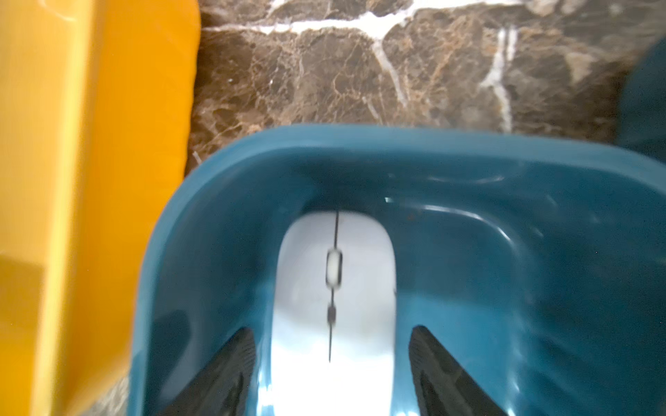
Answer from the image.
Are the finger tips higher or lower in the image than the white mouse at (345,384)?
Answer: Higher.
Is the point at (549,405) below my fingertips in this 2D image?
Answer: Yes.
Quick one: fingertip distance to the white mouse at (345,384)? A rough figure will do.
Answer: Approximately 2 cm.
